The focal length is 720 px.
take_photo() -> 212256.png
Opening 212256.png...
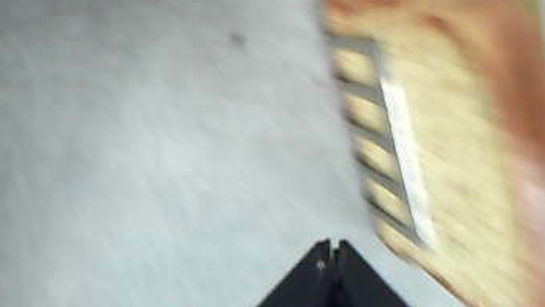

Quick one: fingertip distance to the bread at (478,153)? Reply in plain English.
roughly 86 mm

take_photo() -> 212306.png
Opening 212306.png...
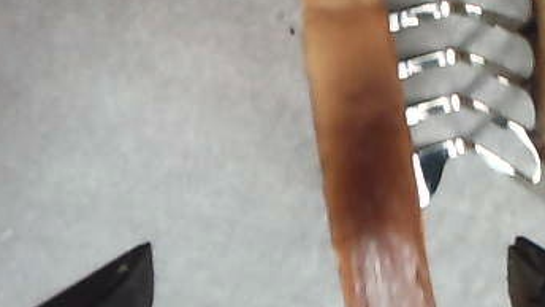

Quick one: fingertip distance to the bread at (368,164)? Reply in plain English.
Approximately 24 mm.

